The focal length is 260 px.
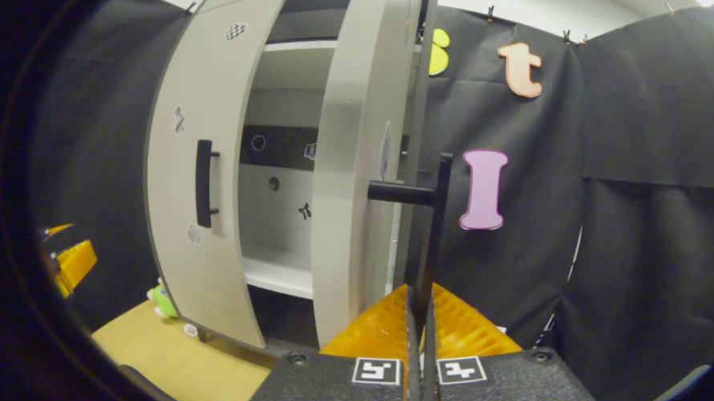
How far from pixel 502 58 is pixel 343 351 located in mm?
1220

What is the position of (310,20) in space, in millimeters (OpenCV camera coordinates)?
(-141, -472, 464)

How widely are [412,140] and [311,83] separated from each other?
384 mm

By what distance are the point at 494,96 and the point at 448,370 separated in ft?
3.483

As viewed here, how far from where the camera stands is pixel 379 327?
100mm

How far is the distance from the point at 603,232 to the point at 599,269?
0.548ft

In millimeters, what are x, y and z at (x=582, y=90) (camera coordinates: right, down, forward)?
(970, -562, 710)

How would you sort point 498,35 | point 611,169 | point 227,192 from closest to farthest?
point 227,192
point 611,169
point 498,35

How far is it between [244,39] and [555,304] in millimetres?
1463

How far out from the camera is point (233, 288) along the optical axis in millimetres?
424

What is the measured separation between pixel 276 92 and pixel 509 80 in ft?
2.928

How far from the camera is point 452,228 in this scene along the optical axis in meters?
0.909

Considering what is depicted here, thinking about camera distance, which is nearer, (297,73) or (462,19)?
(297,73)

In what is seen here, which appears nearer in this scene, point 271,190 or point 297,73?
point 297,73

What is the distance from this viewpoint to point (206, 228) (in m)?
0.399

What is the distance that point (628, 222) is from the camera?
50.3cm

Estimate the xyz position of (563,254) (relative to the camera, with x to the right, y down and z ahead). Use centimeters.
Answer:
(82.6, 27.3, 78.7)

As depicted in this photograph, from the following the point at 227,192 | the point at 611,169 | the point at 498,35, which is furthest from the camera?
the point at 498,35

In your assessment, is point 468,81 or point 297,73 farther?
point 468,81

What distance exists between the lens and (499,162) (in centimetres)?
84.2

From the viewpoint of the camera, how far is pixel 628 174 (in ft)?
1.648

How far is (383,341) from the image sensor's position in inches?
3.50

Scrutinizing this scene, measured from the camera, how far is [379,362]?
0.226ft
